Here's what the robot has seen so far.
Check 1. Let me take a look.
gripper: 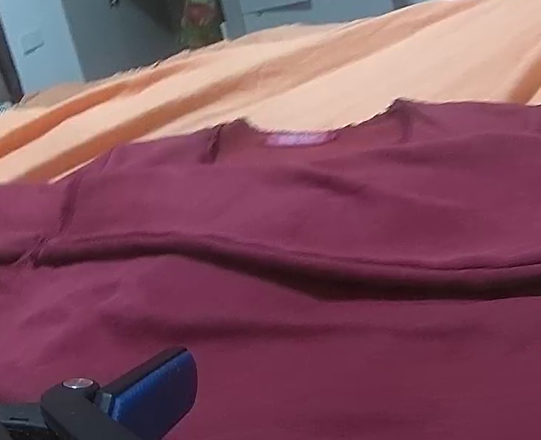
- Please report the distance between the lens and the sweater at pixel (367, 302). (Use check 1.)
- 0.235 m.
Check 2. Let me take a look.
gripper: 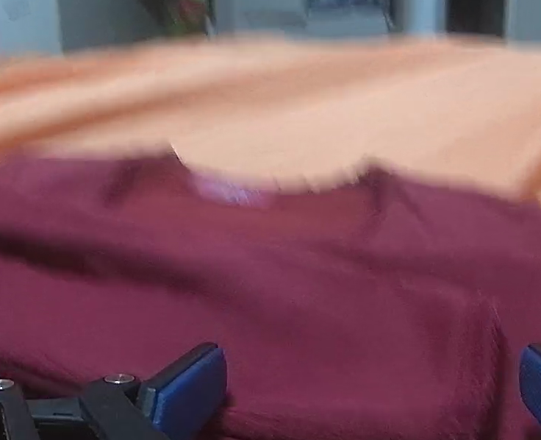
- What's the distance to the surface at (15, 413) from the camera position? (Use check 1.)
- 0.089 m.
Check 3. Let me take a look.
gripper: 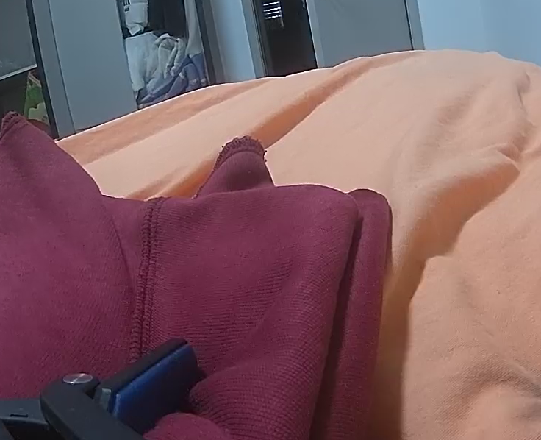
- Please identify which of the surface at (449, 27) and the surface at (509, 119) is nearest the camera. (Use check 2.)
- The surface at (509, 119).
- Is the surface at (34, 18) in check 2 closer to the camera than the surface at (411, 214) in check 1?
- No.
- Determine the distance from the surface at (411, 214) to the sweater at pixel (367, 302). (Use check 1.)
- 0.067 m.
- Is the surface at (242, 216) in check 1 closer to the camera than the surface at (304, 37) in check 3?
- Yes.
